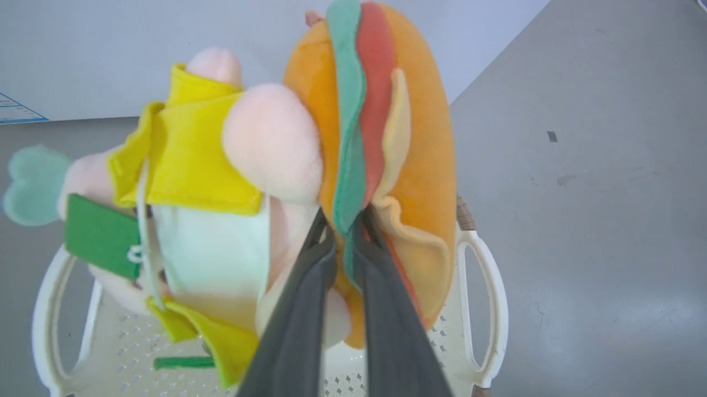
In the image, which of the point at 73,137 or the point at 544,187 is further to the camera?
the point at 544,187

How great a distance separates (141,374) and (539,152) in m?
0.596

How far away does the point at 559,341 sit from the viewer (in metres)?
0.366

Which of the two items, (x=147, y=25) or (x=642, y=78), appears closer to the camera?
(x=147, y=25)

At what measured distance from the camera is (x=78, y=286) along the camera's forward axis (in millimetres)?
305

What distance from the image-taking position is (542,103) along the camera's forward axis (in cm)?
48.7

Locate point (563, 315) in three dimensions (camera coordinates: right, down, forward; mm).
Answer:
(307, 179, 378)

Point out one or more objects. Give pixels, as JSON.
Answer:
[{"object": "plush toy", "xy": [265, 149]}]

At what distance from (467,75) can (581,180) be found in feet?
1.011

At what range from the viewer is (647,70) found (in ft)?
1.842

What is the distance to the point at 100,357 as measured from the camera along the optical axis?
0.192 m

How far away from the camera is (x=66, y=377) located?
6.46 inches

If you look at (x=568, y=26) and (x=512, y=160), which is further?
(x=568, y=26)

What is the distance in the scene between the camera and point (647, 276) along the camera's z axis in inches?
16.19

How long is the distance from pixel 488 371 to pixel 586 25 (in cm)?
75.3

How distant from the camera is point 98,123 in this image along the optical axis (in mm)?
353

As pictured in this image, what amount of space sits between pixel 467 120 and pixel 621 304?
14.65 inches

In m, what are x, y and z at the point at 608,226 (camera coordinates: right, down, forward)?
(0.426, 0.057, 0.431)
